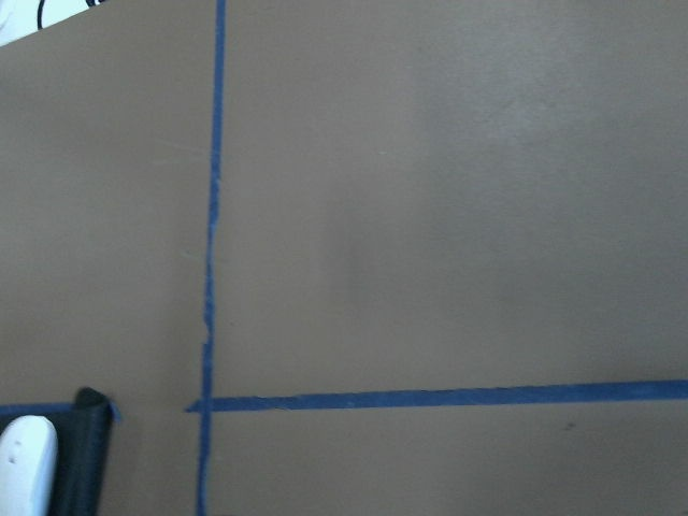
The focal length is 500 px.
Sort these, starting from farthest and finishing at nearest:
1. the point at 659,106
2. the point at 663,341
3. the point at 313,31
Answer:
the point at 313,31
the point at 659,106
the point at 663,341

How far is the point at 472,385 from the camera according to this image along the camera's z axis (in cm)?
30.1

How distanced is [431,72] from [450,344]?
0.626 ft

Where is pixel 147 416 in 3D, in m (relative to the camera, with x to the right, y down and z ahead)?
(-0.152, 0.123, 0.382)

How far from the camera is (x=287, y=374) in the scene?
0.347 m

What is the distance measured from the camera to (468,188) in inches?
12.86

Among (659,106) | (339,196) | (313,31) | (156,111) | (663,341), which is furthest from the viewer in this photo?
(156,111)

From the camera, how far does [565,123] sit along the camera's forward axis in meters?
0.312

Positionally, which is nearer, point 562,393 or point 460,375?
point 562,393

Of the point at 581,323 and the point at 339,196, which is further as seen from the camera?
the point at 339,196

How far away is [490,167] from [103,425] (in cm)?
34.2

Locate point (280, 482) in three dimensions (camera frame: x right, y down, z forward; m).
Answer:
(-0.044, 0.151, 0.333)

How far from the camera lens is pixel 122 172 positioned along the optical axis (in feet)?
1.465

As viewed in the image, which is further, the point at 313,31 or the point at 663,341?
the point at 313,31

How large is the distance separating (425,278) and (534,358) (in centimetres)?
8.1

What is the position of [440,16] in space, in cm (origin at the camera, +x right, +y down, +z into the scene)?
(6.9, -17.4, 36.0)

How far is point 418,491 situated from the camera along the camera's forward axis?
0.983 ft

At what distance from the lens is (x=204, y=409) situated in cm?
36.5

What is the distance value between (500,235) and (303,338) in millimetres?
149

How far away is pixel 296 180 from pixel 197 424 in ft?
0.640

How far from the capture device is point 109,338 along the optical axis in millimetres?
413

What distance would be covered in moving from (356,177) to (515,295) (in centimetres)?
13.7

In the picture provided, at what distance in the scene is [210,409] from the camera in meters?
0.363
